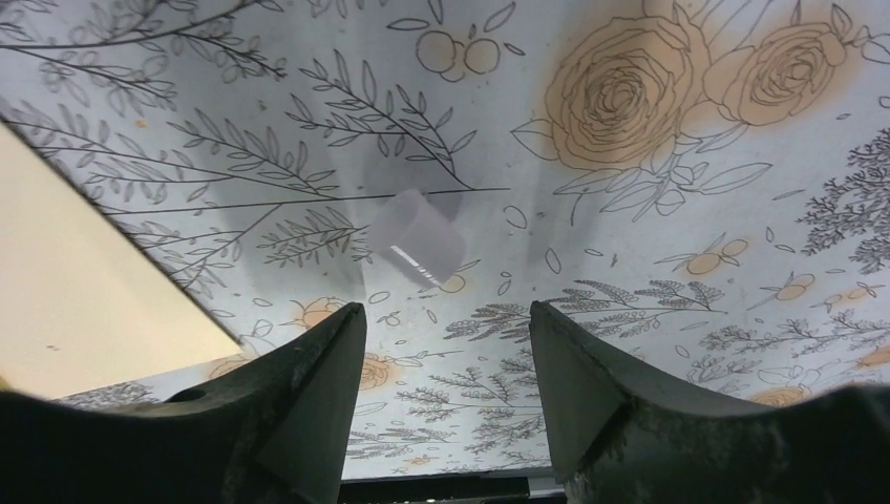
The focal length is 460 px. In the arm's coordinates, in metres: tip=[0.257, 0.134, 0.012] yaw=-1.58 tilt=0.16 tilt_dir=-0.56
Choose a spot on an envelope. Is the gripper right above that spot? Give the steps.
Envelope: at (85, 284)
Where the gripper would land: (444, 289)
Offset right in the picture: about -0.111 m
Offset up in the picture: about 0.016 m
Picture right, in the arm's axes = (cos(yaw), sin(yaw)) = (cos(-1.58), sin(-1.58)) = (-0.009, -1.000)
Picture up, in the arm's axes = (-sin(yaw), cos(yaw)) = (1.000, -0.009)
Move = offset right * picture right + offset up * picture up = -0.111 * (-0.009, -1.000) + 0.016 * (1.000, -0.009) = (0.017, 0.111) m
Target = tip + move = (0.257, 0.134) + (0.017, 0.111) = (0.274, 0.245) m
Length of the move = sqrt(0.017^2 + 0.111^2) = 0.112 m
Lined up (within 0.02 m)? 0.112 >= 0.02, so no
